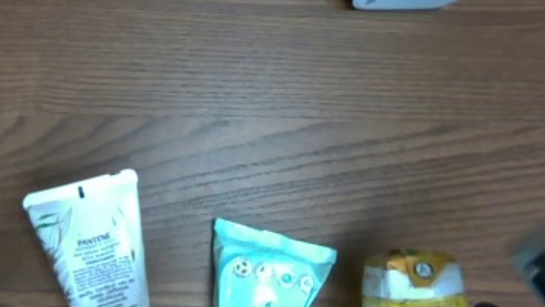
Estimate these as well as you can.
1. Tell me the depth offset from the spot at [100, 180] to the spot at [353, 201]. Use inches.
2.6
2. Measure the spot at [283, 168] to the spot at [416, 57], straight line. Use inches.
5.7
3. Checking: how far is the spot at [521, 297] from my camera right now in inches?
16.6
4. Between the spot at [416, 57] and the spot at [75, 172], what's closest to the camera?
spot at [75, 172]
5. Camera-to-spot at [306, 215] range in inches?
15.0
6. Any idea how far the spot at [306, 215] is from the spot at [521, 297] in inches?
7.3
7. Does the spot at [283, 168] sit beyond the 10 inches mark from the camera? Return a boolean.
True
